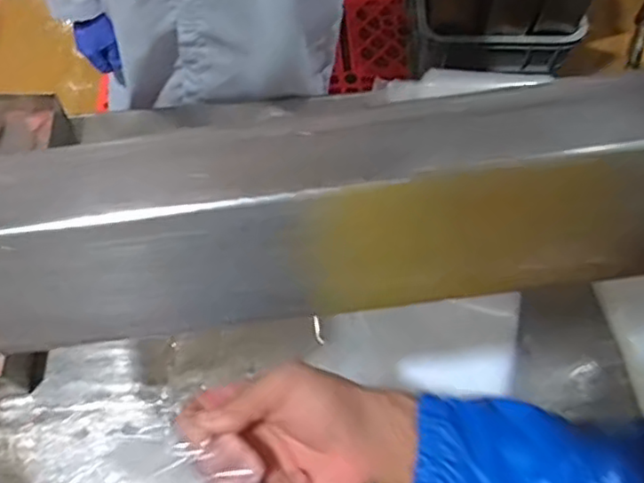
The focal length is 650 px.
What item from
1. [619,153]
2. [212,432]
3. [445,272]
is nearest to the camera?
[619,153]

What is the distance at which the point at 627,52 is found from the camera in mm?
1725

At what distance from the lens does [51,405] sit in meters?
0.806

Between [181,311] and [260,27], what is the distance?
2.024ft

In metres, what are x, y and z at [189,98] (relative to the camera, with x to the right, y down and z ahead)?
(-0.216, -0.236, 1.015)

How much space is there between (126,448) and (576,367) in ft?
1.731

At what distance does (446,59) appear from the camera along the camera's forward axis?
4.522ft

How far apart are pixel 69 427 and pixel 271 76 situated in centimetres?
53.8

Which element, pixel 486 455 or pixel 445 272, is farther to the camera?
pixel 486 455

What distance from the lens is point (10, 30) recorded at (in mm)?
1844

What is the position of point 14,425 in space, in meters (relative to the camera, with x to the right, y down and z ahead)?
(-0.370, 0.213, 0.797)

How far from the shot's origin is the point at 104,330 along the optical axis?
333mm

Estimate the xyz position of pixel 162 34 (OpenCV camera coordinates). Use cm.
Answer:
(-22.5, -29.2, 85.7)

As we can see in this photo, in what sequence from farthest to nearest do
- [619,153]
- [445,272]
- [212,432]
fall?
[212,432], [445,272], [619,153]

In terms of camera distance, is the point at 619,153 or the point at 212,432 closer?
the point at 619,153

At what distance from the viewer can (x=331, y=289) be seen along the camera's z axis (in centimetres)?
33.2

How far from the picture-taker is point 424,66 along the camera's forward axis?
1.432m

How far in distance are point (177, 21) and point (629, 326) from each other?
2.192 feet

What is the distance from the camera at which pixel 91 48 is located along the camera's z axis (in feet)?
3.188

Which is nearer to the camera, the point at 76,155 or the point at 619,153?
the point at 619,153

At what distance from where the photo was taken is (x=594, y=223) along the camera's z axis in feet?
1.045

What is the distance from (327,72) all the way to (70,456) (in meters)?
0.689

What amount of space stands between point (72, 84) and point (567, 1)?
1326mm
